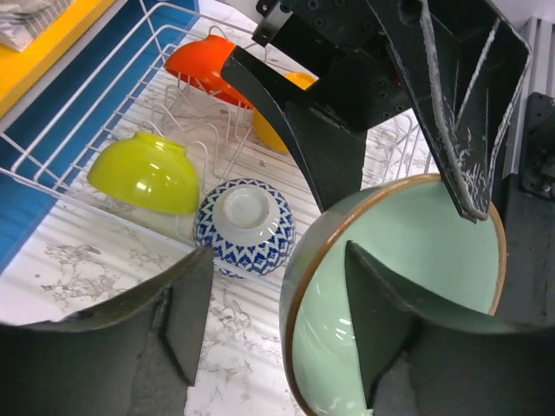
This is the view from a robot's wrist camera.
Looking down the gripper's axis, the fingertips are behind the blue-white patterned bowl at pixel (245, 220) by 12.7 centimetres.
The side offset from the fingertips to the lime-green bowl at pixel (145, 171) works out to 12.5 centimetres left.
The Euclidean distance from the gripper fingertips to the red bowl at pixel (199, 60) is 28.7 centimetres.
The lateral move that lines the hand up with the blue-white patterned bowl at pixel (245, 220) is 3.4 centimetres left.
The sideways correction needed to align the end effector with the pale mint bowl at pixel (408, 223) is 6.1 centimetres right.
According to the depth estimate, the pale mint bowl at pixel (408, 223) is 15.9 centimetres from the camera.
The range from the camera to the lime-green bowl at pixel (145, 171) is 31.3 centimetres.
